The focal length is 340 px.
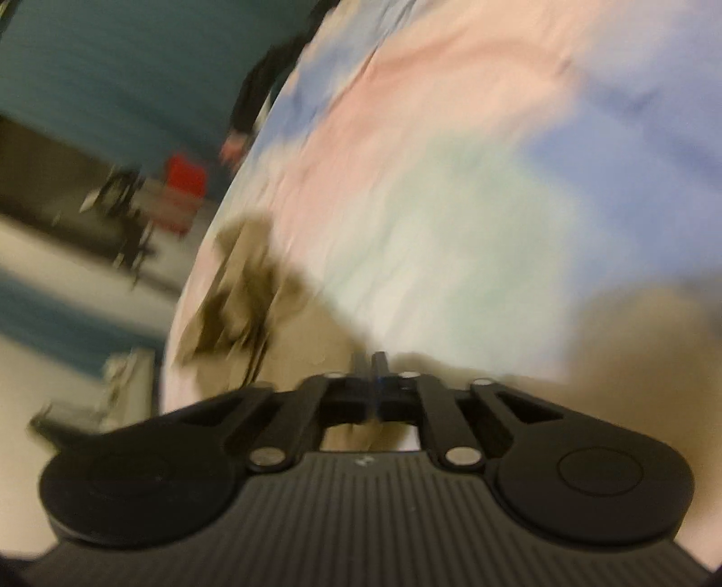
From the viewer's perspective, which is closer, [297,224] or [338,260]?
[338,260]

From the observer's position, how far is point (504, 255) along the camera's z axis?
0.498 feet

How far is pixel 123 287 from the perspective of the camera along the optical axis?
165.4 centimetres

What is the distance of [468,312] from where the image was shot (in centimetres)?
15.9

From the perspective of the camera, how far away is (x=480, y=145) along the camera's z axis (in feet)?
0.606

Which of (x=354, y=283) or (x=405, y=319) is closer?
(x=405, y=319)

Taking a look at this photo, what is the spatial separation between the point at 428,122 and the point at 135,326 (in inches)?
85.02

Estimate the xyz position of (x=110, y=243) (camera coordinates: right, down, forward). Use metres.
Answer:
(-1.547, -0.228, 1.586)

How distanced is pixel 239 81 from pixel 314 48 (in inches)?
44.83

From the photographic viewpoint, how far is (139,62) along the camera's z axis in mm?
1108

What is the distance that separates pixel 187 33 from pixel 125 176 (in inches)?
31.84

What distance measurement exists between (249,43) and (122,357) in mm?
1965

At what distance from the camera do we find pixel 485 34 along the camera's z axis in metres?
0.212

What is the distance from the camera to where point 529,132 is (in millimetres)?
158

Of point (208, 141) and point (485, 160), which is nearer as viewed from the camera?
point (485, 160)

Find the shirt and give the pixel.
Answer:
(289, 334)

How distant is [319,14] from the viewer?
137.5 cm

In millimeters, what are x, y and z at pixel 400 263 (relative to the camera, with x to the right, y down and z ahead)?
(21, -11, 211)
